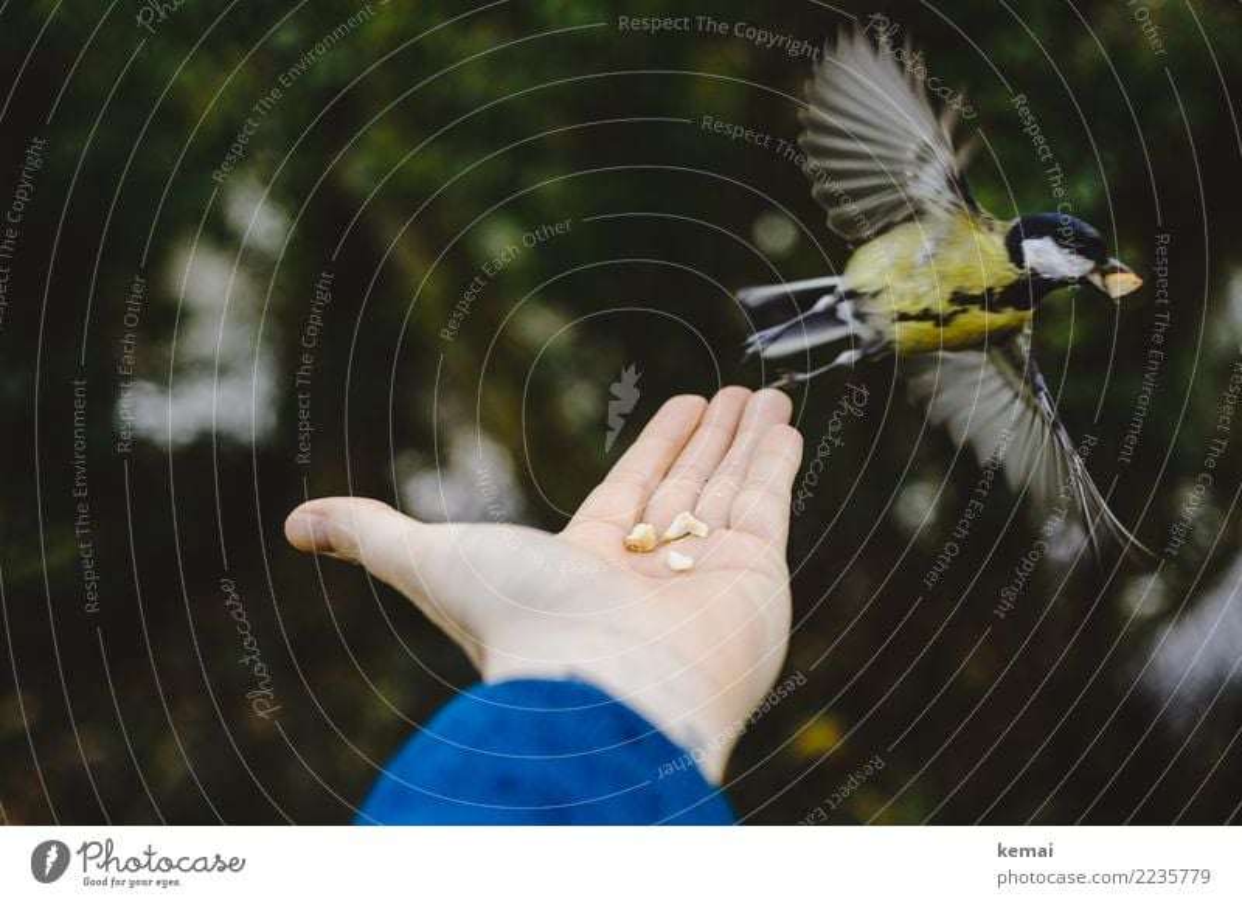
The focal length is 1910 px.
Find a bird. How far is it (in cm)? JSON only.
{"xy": [936, 278], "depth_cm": 57.8}
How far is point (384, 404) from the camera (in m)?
0.650
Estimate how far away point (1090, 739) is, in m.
0.665
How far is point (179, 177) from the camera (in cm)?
60.9
